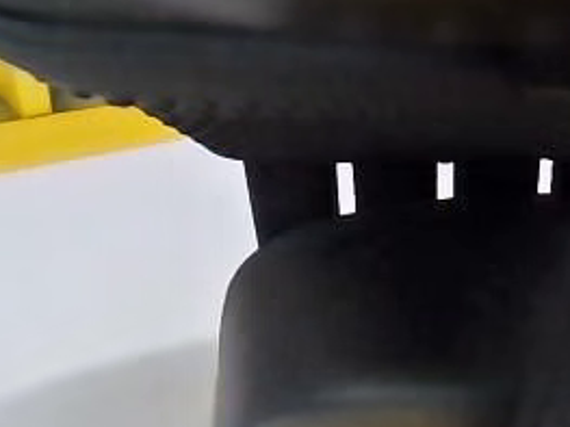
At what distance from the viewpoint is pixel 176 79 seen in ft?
0.231

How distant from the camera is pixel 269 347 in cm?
9.0

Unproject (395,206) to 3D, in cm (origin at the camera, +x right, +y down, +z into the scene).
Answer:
(1.6, -0.1, 9.7)

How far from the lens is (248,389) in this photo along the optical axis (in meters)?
0.090

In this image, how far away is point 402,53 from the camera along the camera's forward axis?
0.206 ft

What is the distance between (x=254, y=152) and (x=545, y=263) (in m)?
0.041

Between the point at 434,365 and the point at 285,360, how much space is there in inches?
0.80

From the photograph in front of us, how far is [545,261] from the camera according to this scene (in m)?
0.081

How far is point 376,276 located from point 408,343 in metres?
0.012

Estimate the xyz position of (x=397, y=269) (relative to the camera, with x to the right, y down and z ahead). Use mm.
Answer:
(15, 8, 90)

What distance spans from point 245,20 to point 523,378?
48 millimetres

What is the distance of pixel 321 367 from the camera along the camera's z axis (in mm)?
84

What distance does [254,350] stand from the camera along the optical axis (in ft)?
0.302

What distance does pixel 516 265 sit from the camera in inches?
3.26

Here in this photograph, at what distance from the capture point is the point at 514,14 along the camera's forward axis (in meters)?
0.058

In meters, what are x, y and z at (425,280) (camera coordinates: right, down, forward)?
(0.019, 0.009, 0.087)
